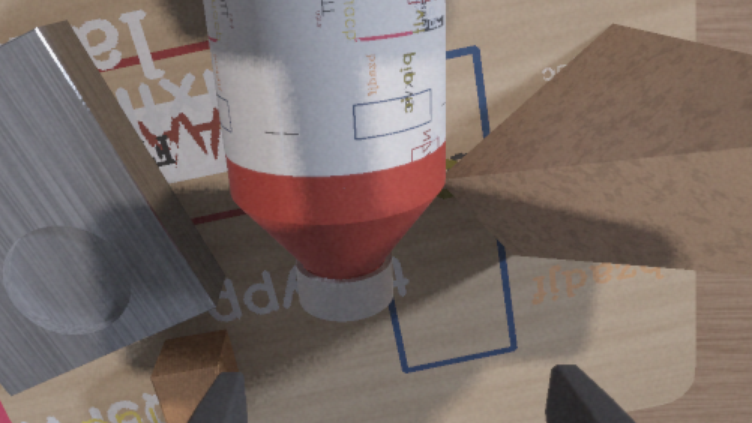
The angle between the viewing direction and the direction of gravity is 25°.
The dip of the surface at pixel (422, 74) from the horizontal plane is 45°.
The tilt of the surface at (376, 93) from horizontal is 17°.
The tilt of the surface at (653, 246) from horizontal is 57°.
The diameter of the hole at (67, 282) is 0.041 metres.
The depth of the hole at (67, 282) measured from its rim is 0.005 metres.
